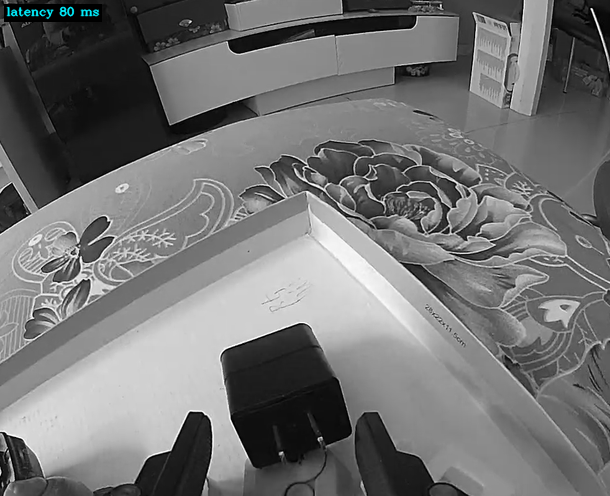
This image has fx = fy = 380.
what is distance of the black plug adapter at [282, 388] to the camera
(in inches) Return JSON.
{"value_in": 4.4}
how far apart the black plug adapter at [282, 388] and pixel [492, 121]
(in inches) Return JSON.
{"value_in": 60.3}
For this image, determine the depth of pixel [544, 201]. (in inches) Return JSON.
{"value_in": 9.9}
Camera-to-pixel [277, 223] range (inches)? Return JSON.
{"value_in": 9.0}
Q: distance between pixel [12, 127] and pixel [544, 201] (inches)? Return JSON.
{"value_in": 45.5}
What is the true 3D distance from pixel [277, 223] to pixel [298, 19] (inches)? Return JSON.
{"value_in": 50.4}
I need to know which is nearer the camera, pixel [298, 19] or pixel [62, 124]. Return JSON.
{"value": "pixel [62, 124]"}
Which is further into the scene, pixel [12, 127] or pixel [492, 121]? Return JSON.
{"value": "pixel [492, 121]"}
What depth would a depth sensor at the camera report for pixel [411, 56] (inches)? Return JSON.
{"value_in": 57.2}
